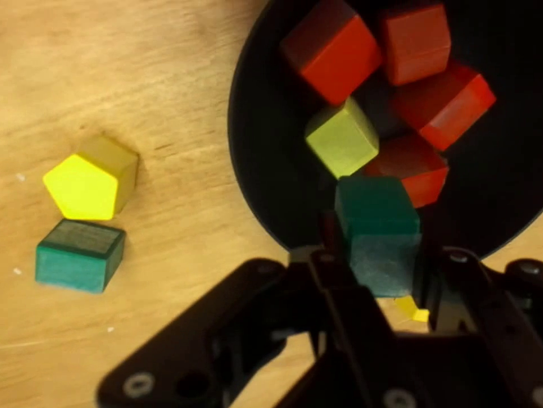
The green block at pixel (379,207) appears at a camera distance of 0.148 metres.
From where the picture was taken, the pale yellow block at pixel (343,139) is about 0.225 metres away.
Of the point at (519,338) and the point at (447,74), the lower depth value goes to the point at (519,338).
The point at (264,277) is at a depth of 0.114 metres.
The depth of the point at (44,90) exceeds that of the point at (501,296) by 0.152 metres.
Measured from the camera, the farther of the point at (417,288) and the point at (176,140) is the point at (176,140).
